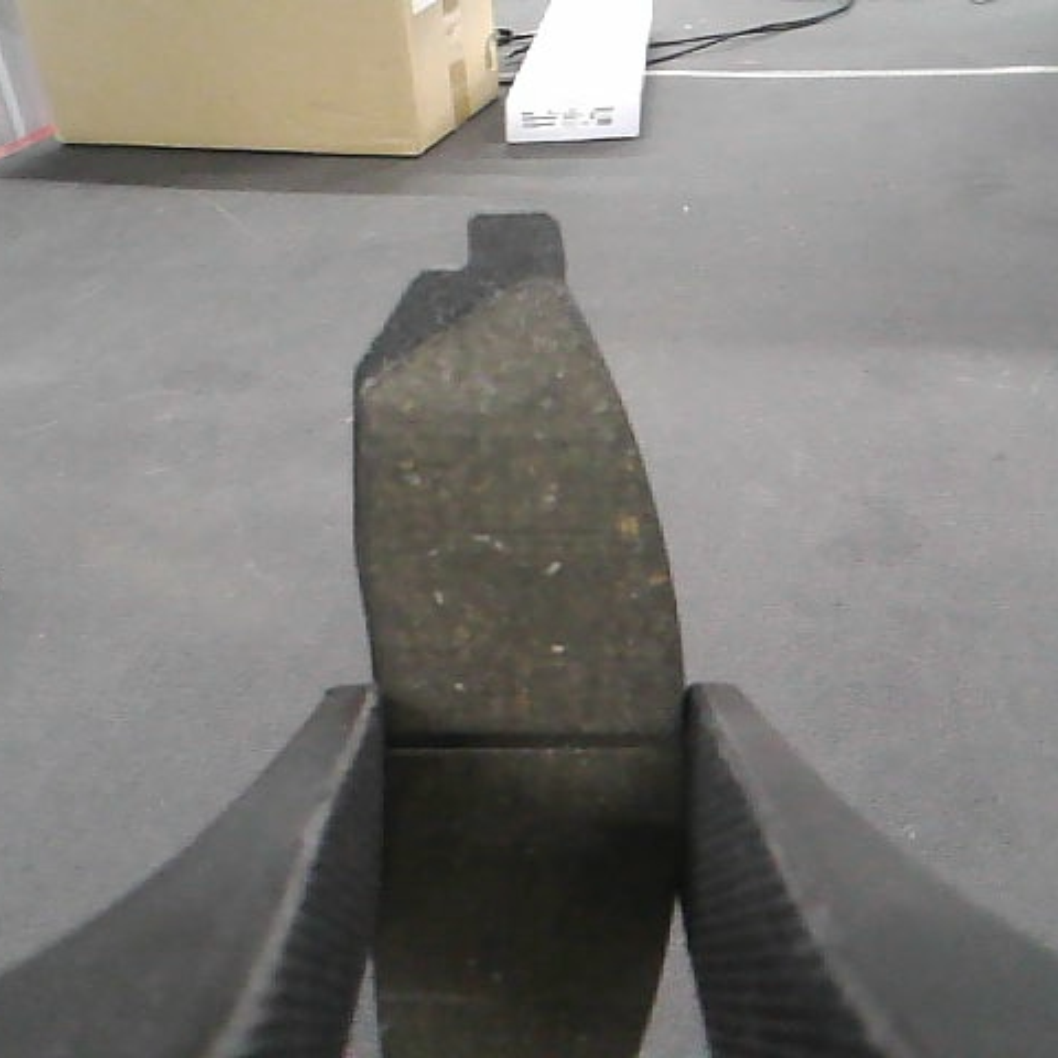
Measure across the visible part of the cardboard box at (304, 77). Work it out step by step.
Physical size ≈ 50.9 cm
Opposite edges: (42, 77), (497, 77)
Size in pixels = 497 - 42 = 455 px
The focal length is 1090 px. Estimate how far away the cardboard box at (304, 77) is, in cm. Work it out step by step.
Depth = focal length · physical size / size in pixels = 1090 · 50.9 / 455 = 121.9 cm
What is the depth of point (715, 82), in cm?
131.9
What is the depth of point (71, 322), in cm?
83.9
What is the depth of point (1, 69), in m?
1.336
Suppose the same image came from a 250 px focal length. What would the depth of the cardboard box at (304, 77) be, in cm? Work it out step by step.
Depth = focal length · physical size / size in pixels = 250 · 50.9 / 455 = 28.0 cm
